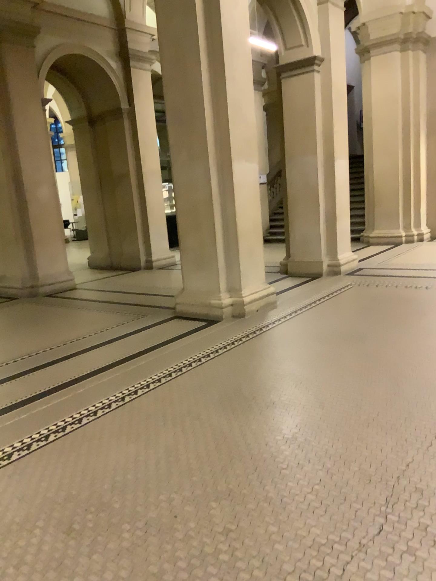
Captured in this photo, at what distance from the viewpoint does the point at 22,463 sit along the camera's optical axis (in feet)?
8.90

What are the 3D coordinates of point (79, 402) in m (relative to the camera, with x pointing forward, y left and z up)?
(3.50, 1.00, -0.85)

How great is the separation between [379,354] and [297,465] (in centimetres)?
178

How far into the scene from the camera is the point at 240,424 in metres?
2.94

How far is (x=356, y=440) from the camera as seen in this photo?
104 inches

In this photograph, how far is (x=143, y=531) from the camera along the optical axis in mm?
2066

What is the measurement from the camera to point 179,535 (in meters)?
2.02

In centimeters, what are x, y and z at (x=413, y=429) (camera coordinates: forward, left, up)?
(271, -110, -81)

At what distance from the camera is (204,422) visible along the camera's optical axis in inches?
119

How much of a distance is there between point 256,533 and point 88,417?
5.30ft

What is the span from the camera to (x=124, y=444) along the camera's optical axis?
2.82 meters

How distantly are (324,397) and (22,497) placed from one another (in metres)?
1.89

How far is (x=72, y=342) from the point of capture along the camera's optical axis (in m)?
4.98

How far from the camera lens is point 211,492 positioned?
7.52 ft

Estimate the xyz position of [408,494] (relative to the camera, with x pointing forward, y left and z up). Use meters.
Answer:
(2.15, -0.85, -0.93)

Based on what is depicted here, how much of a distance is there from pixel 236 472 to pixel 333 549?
0.68 metres
